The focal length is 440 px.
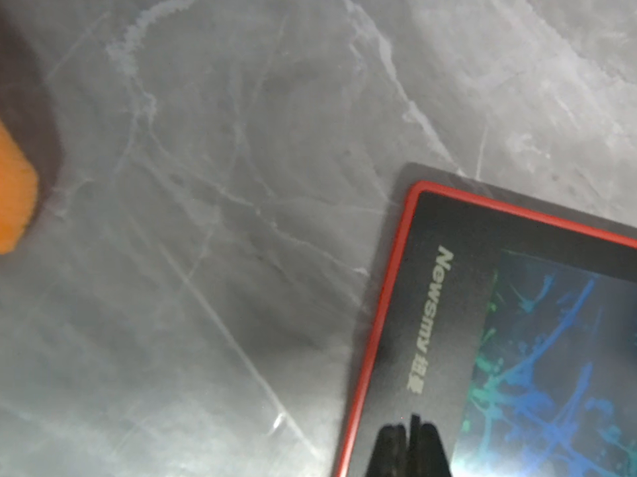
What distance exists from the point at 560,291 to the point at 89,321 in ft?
0.398

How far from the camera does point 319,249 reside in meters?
0.120

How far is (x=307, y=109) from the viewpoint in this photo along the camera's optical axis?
116mm

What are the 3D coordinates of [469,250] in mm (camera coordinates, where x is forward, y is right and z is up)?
(117, 42, -3)

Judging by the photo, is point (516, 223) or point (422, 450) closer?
point (422, 450)

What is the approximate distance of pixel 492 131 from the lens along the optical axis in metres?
0.115

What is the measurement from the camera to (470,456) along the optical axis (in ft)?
0.405

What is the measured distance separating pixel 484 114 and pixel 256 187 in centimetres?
6.3

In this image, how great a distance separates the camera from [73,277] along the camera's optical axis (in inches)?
4.81

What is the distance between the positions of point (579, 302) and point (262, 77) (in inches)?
4.16

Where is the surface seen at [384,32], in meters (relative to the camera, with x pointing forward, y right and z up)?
(0.113, 0.017, 0.051)

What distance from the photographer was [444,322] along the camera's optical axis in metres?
0.120

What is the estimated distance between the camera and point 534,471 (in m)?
0.124

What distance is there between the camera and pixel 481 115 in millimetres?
114

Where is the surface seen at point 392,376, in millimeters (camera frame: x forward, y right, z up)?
(121, 21, -35)

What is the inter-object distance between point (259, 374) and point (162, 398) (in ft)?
0.075

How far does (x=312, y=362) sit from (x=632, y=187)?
0.104m

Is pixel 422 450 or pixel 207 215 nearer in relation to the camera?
pixel 422 450

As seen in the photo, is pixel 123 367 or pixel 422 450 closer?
pixel 422 450

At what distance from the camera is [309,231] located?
0.120 metres

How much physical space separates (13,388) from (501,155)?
130 mm
